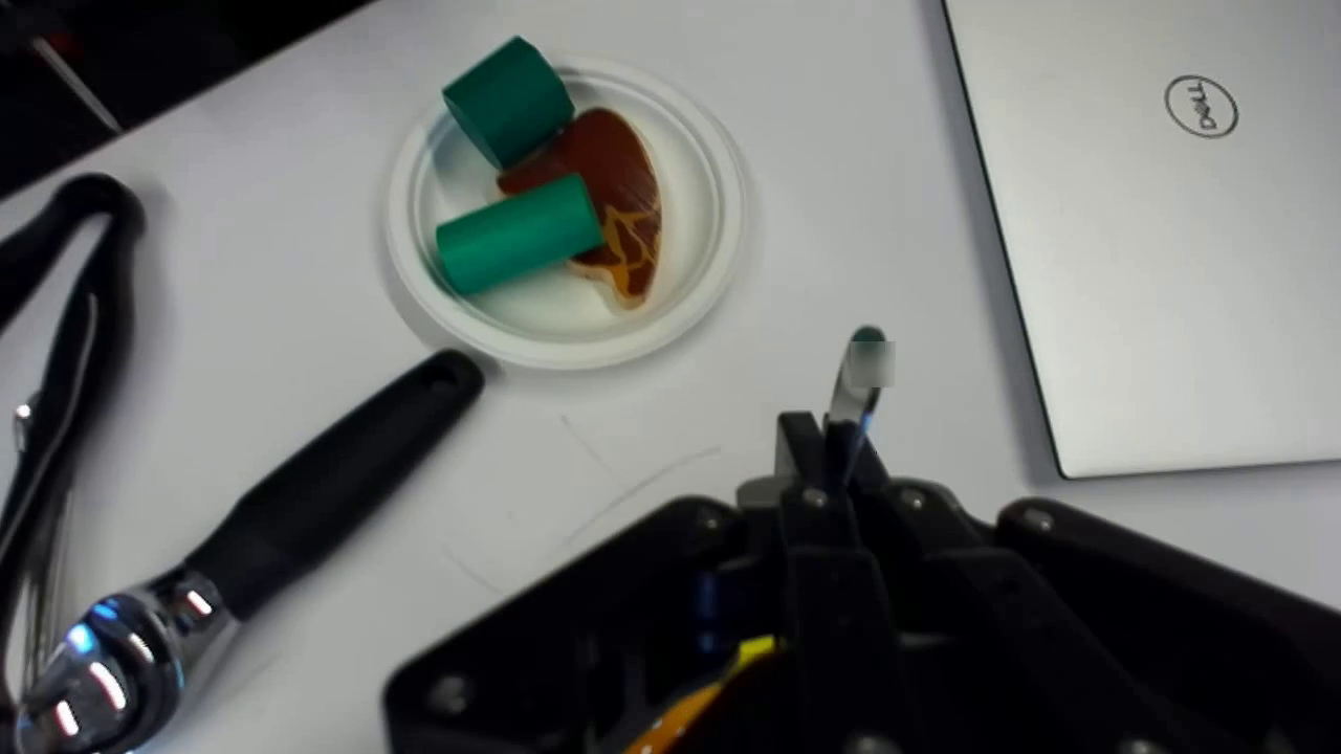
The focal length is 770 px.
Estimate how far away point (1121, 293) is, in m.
0.342
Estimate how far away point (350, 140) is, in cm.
34.3
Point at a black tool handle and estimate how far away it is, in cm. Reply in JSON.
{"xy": [309, 504], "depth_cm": 26.9}
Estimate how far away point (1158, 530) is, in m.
0.325
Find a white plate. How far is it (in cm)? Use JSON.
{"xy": [542, 320], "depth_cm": 32.0}
